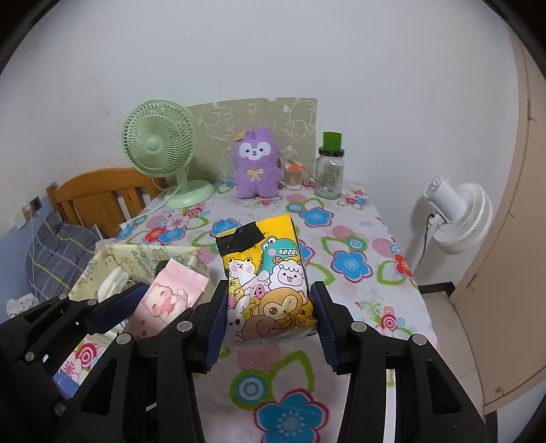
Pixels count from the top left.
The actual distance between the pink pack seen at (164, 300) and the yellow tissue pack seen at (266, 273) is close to 78 mm.
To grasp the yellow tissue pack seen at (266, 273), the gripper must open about 43 mm.
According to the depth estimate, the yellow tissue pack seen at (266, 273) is 108 mm from the camera.
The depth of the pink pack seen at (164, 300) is 126 mm.
